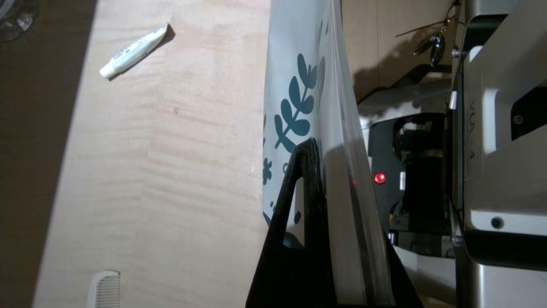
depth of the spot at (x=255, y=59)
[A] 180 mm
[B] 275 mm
[B]
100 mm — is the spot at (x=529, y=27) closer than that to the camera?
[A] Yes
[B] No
[B]
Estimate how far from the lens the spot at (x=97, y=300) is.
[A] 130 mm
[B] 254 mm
[B]
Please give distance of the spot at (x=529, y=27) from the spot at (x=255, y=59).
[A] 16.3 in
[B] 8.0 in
[B]
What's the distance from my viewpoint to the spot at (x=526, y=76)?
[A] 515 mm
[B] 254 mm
[B]
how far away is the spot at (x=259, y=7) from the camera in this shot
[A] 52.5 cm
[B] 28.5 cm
[B]
